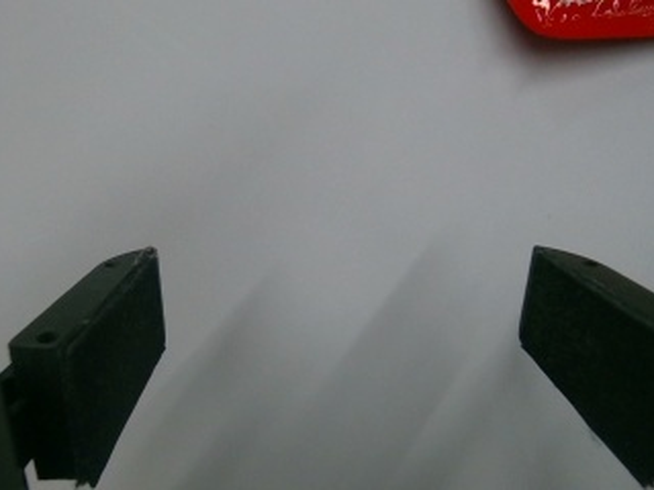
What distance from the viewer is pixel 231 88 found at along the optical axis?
0.534 ft

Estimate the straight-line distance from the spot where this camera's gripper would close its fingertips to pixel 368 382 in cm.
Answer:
3.1

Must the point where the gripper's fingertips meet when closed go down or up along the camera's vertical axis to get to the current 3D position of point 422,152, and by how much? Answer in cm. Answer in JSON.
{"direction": "up", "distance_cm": 3.8}

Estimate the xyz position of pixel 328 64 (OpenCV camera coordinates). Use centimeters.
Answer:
(0.0, -6.8, 16.6)

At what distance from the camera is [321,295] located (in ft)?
0.423

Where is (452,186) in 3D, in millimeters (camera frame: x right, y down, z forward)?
(39, -18, 143)

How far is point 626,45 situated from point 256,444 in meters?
0.182

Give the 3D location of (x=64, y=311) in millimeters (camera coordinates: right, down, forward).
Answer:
(-42, 11, 68)

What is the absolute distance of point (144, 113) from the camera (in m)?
0.159

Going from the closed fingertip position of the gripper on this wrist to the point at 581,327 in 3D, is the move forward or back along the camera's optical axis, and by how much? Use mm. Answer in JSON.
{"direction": "back", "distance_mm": 30}

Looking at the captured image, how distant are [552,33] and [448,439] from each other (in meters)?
0.135

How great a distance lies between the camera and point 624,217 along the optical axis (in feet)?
0.450

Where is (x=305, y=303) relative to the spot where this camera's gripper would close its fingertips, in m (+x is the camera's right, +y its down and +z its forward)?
(-0.008, 0.009, 0.014)

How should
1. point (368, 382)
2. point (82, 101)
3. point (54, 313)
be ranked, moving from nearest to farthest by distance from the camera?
point (54, 313), point (368, 382), point (82, 101)

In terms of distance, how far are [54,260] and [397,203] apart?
4.35 inches

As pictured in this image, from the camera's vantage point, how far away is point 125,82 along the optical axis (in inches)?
6.54

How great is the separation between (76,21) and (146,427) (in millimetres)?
171

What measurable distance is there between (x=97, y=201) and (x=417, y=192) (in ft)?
0.347

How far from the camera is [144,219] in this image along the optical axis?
14.0 cm

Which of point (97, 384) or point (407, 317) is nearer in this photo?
point (97, 384)

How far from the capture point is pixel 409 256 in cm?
13.3

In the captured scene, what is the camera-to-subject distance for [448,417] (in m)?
0.115

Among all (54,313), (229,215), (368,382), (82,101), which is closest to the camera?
(54,313)

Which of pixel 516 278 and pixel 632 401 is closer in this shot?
pixel 632 401

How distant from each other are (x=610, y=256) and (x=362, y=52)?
0.108m

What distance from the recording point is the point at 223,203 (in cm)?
14.2
